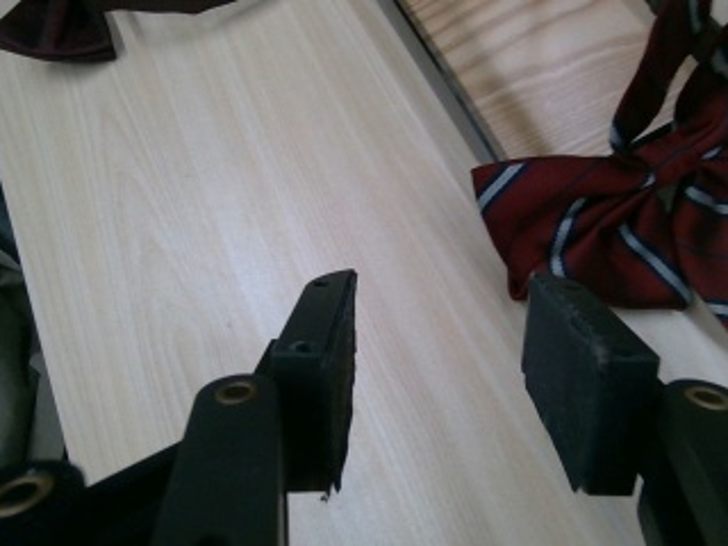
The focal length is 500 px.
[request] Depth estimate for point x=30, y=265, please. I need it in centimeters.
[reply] 27 cm
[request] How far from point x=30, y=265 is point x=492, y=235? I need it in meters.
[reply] 0.24 m
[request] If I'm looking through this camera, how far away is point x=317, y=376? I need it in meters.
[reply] 0.07 m
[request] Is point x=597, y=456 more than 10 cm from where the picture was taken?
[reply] no
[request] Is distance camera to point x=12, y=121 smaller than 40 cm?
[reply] yes
